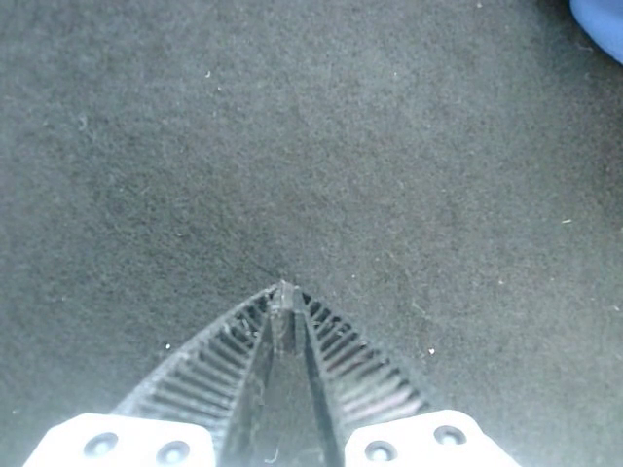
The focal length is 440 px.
What's the depth to point <374, 99> in mm?
146 mm
how far is point <407, 258> from point <162, 167> in real life
(Unit: mm)
83 mm
what is distance of point <551, 265> to the camera
(Unit: mm)
139 mm
Tell me how far into the scene point <410, 208> sits, measured from the camera. (Unit: mm)
141 mm
camera to point <20, 195> distance pls
(Unit: mm)
139 mm
